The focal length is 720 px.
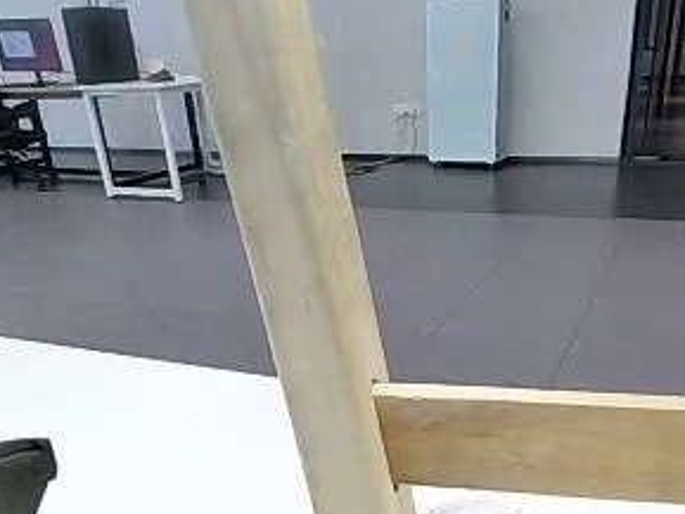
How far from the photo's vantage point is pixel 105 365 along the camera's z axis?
576 millimetres

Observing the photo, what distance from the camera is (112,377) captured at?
1.794 ft

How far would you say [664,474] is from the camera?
156 mm

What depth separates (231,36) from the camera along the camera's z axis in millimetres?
154

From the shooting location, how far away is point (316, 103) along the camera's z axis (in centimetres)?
17.3

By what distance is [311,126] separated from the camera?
0.538 feet

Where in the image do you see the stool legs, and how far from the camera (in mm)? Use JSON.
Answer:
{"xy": [325, 399], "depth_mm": 159}

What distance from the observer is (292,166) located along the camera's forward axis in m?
0.15

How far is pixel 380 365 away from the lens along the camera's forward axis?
181 millimetres
